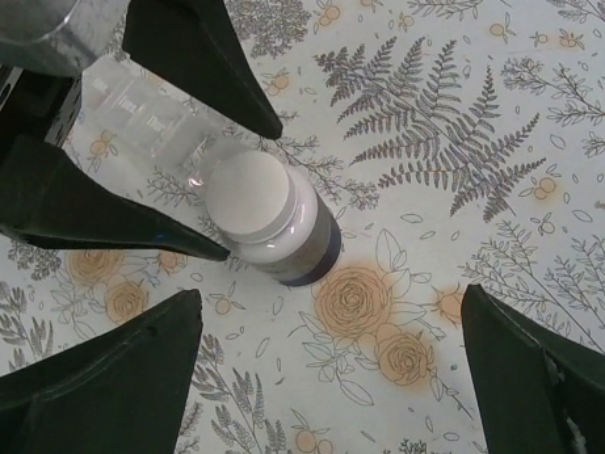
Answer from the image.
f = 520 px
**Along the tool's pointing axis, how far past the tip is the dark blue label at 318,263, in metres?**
Close to 0.08 m.

